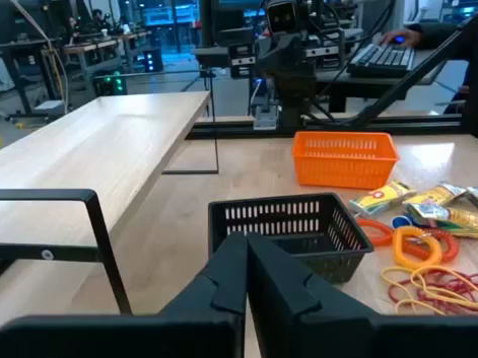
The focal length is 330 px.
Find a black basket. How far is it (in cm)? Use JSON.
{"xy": [305, 222], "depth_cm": 40.9}
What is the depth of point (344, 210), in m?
0.36
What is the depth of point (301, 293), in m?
0.07
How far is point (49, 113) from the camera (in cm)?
359.7
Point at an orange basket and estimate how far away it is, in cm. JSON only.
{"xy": [342, 158], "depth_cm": 48.7}
